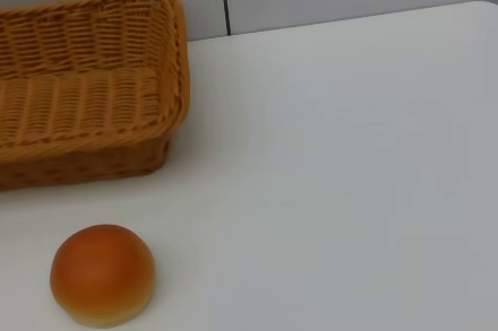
* **the peach-like fruit @ [102, 275] width (real):** 2.6 inches.
* **depth of the orange-tan basket @ [25, 154]:** 18.8 inches.
* **Distance (the orange-tan basket @ [25, 154], the peach-like fruit @ [102, 275]):** 4.6 inches.
